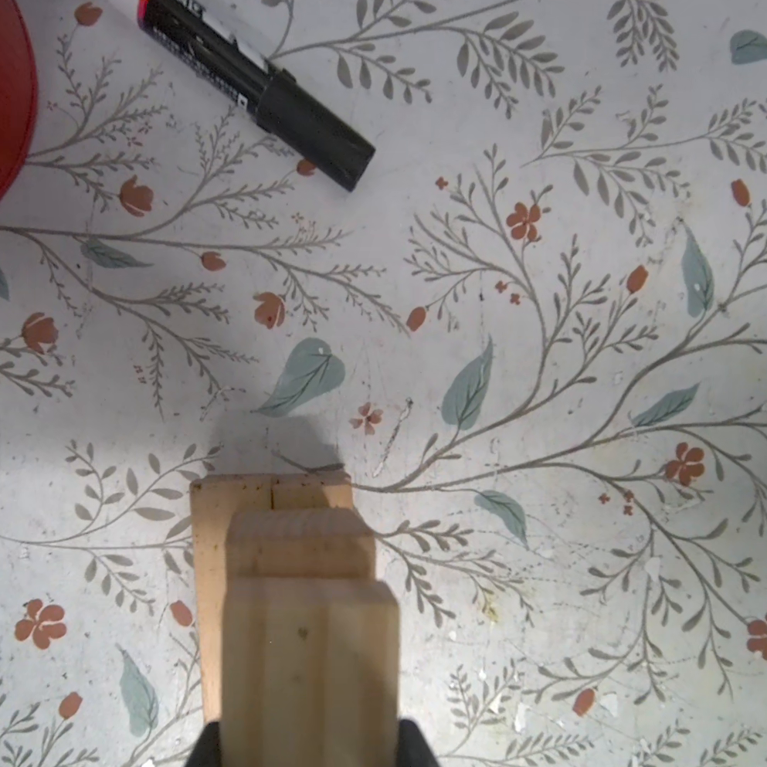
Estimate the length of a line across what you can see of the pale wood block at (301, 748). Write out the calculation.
Actual size ~ 2.7 cm
Edge pixels: (222, 747), (394, 750)
Size in the image = sqrt((394 - 222)**2 + (750 - 747)**2) = 172 px
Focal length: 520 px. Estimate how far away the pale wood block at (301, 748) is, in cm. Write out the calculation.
Depth = focal length * actual size / size in the image = 520 * 2.7 / 172 = 8.2 cm
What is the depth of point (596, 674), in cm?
20.4
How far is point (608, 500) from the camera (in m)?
0.200
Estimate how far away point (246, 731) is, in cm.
8.2
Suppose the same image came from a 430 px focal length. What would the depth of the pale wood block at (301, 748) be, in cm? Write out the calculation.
Depth = focal length * actual size / size in the image = 430 * 2.7 / 172 = 6.8 cm
